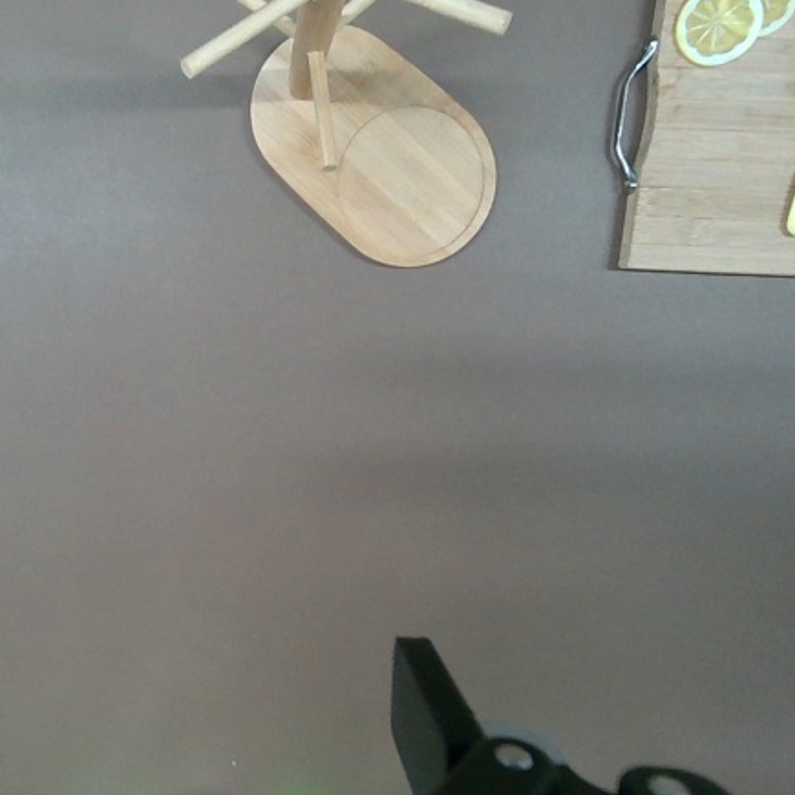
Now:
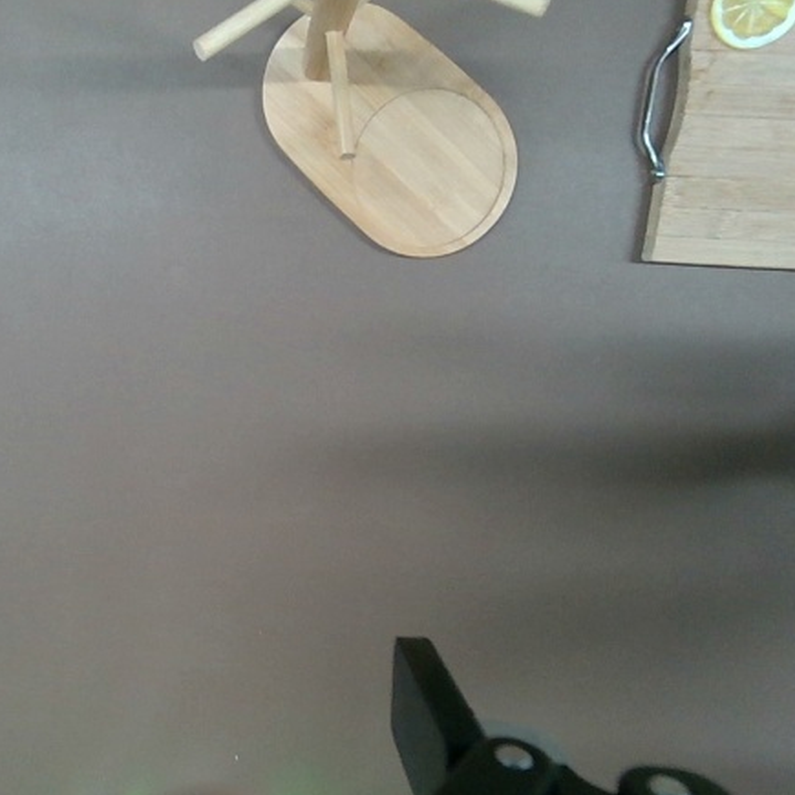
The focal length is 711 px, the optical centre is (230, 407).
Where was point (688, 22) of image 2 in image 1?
[654, 42]
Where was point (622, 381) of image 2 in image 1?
[603, 384]
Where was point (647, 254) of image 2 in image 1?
[624, 262]
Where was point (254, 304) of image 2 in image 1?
[245, 314]
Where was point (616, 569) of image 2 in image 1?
[603, 569]
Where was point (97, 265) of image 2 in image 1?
[93, 278]
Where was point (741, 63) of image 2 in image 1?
[706, 79]
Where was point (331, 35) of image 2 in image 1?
[313, 55]
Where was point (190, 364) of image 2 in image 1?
[184, 373]
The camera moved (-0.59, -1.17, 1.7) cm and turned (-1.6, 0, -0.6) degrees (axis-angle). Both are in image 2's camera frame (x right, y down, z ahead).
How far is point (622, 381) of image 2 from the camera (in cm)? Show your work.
Same point in image 1: (603, 384)
Lens distortion: small
With the camera's turn undone = (603, 384) rotated by (1.6, 0, 0.6) degrees = (604, 368)
Parallax in x = 604 − 622 = -18 px
Pixels from centre = 604 − 230 = 374 px
Depth = (focal length × move right − pixels from centre × move ahead) ÷ parallax = (711 × (-0.59) − 374 × 1.7) ÷ (-18) = (-419.49 − 635.8) ÷ (-18) = -1055.29 ÷ (-18) = 58.6 cm
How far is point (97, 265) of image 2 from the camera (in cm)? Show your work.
Same point in image 1: (93, 278)
Lens distortion: small
With the camera's turn undone = (93, 278) rotated by (1.6, 0, 0.6) degrees = (94, 256)
Parallax in y = 256 − 265 = -9 px, too small to triangulate
Estimated depth ≈ 59.0 cm
